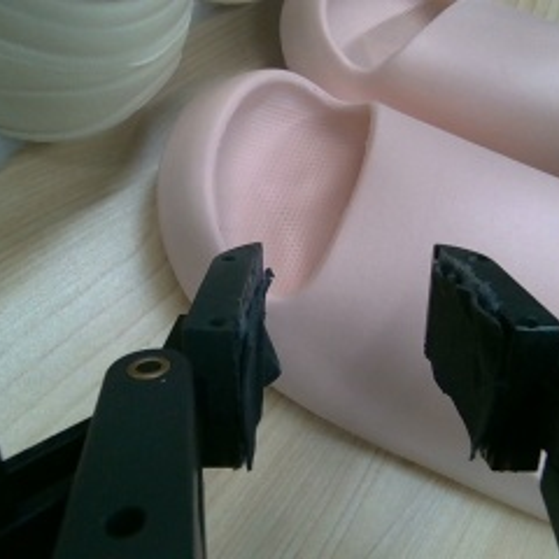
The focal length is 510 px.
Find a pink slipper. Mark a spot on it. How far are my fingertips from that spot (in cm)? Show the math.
Where the fingertips would meet: pixel (341, 313), depth ~ 11.4 cm
Pink slipper: pixel (306, 173), depth ~ 18.4 cm
Forward = object depth - fingertip depth = 18.4 - 11.4 = 7.0 cm
Right of the fingertips ~ -0.7 cm
Down from the fingertips ~ -4.6 cm
Distance = sqrt(forward**2 + right**2 + down**2) = sqrt(7.0**2 + (-0.7)**2 + (-4.6)**2) = 8.4 cm
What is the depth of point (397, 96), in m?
0.198
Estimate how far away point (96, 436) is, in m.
0.060
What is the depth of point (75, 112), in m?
0.151
